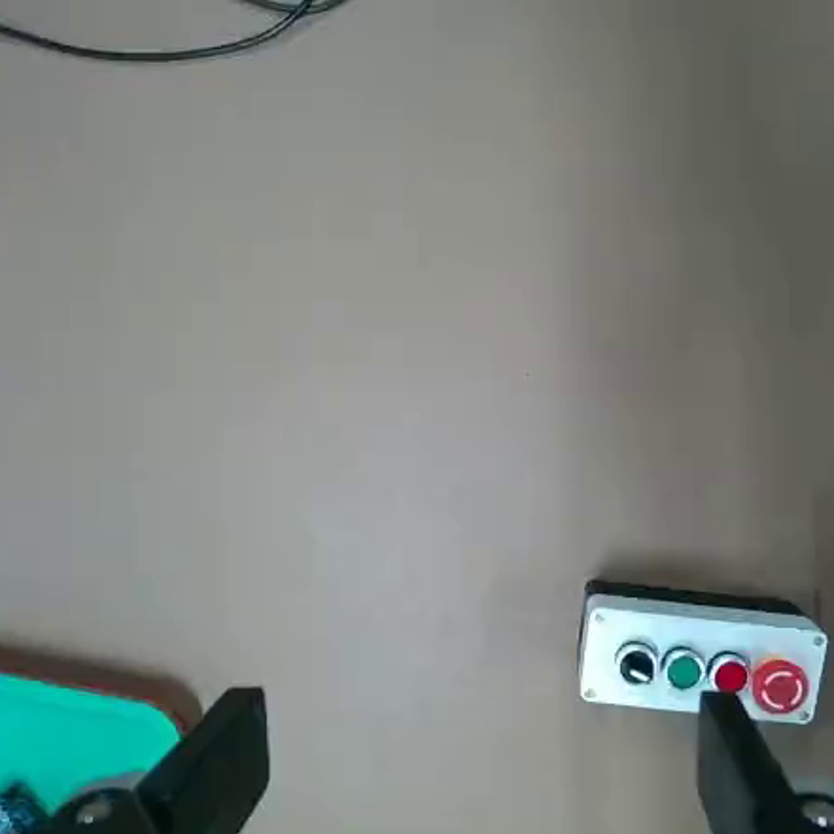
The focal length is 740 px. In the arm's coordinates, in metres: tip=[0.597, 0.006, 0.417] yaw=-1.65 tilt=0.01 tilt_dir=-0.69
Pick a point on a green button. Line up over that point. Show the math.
Green button: pixel (681, 670)
Spot straight below the gripper: (522, 466)
Error right in the image ≈ 0.113 m
Error up in the image ≈ -0.135 m
Image right, in the arm's axes = (cos(yaw), sin(yaw)) = (cos(-1.65), sin(-1.65)) = (-0.079, -0.997)
Image up, in the arm's axes = (-sin(yaw), cos(yaw)) = (0.997, -0.079)
Move = error right × image right + error up × image up = 0.113 × (-0.079, -0.997) + (-0.135) × (0.997, -0.079) = (-0.144, -0.102) m
New position = tip + move = (0.597, 0.006) + (-0.144, -0.102) = (0.453, -0.096) m
Length of the move = √((-0.144)² + (-0.102)²) = 0.176 m
Already lined up (within 0.02 m)? 0.176 ≥ 0.02, so no
